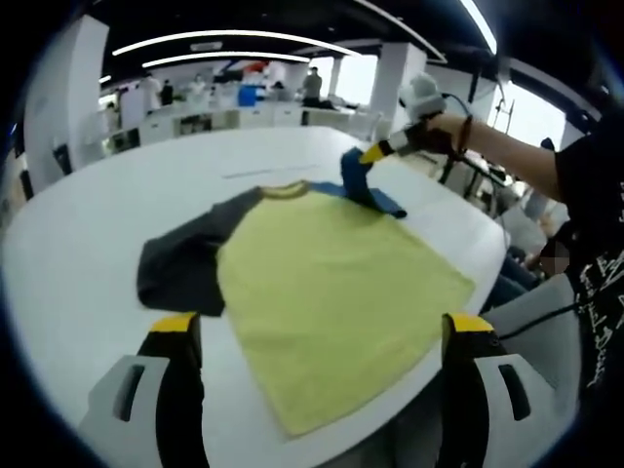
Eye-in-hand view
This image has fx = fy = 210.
1. Checking: how far is the garment at (x=331, y=292) from my camera right now?
(a) 0.266 m
(b) 0.146 m
a
2. Would the point at (x=186, y=128) be farther from the viewpoint than the point at (x=307, y=209)?
(a) Yes
(b) No
a
3. checking depth order, the point at (x=370, y=69) or the point at (x=324, y=187) nearer the camera?
(a) the point at (x=324, y=187)
(b) the point at (x=370, y=69)
a
4. Report the depth value at the point at (x=248, y=256).
(a) 0.183 m
(b) 0.293 m
b
